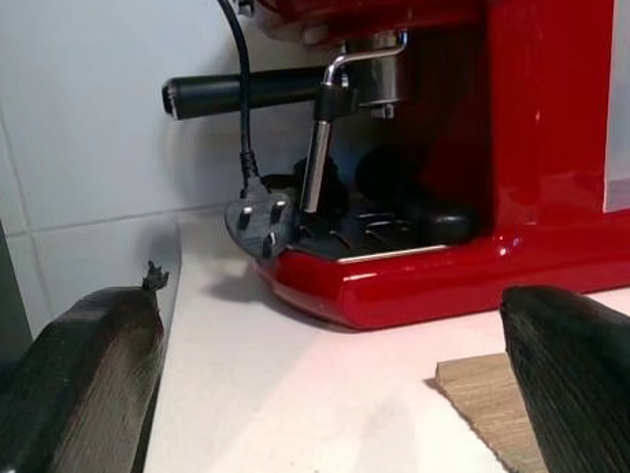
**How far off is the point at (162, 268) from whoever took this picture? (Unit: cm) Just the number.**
52.6

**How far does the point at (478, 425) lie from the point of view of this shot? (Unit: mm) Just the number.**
224

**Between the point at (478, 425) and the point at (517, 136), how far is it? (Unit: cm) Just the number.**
16.9

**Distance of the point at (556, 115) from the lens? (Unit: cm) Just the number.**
31.7

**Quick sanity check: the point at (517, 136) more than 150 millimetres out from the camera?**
yes

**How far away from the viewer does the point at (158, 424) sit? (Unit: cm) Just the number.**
24.7

